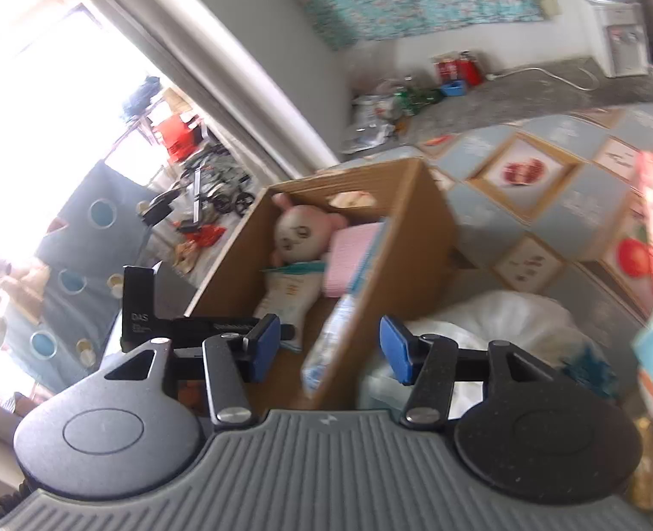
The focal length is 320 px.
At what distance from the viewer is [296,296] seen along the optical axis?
0.470 m

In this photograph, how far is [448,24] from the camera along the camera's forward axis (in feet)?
4.201

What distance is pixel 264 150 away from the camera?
178.7cm

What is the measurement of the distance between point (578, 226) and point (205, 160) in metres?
2.132

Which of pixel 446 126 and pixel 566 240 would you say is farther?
pixel 446 126

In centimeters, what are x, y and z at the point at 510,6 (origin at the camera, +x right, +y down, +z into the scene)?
(94.1, -129.7, 100.4)

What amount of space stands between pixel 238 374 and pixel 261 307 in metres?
0.423

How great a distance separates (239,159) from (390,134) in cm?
94.2

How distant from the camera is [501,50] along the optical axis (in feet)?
4.175

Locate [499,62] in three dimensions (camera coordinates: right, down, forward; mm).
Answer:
(990, -1135, 1348)

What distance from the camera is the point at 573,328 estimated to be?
0.222m

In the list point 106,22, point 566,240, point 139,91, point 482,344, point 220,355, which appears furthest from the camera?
point 139,91

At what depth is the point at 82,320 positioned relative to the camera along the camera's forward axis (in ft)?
6.297

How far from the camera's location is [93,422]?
4.6cm

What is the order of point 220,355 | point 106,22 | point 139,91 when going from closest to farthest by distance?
point 220,355
point 106,22
point 139,91

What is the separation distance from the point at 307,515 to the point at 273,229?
0.554m

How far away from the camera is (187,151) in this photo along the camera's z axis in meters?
2.065

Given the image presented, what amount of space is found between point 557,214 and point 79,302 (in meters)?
2.734

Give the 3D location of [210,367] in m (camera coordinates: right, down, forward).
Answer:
(-0.029, 0.026, 0.074)

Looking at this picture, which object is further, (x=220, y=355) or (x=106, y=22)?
(x=106, y=22)

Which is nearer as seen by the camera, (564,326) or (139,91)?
(564,326)

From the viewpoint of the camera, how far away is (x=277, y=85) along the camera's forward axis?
1.457 metres

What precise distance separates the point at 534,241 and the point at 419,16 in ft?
5.460
